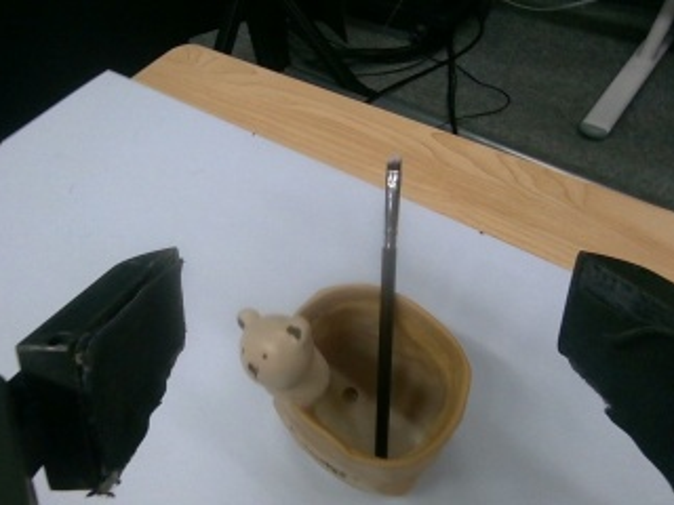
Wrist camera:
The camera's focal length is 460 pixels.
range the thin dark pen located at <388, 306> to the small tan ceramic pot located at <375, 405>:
2.3 inches.
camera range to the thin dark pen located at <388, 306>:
7.7 inches.
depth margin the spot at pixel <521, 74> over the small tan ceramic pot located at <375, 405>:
45.3 inches.
